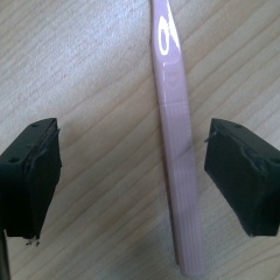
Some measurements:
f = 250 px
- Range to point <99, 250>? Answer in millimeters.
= 126
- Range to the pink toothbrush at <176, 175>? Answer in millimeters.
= 120
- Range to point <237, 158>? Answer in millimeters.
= 84
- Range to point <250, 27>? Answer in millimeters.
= 116
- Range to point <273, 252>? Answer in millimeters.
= 137
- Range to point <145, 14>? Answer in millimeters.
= 110
